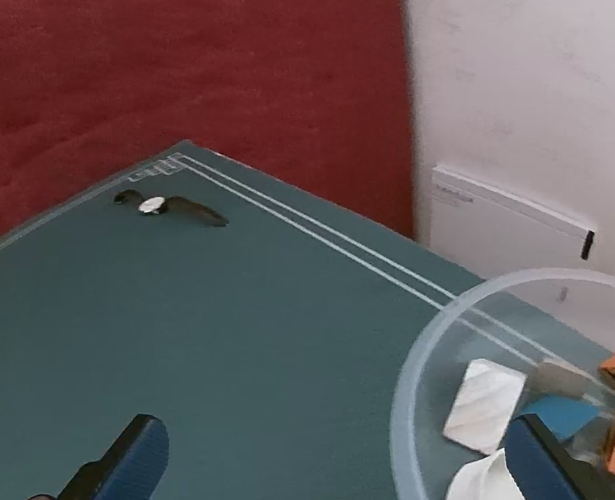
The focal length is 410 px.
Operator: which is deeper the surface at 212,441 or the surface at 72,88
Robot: surface at 72,88
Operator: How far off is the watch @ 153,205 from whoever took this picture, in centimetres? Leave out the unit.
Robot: 42.5
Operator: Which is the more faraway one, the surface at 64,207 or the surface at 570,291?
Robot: surface at 64,207
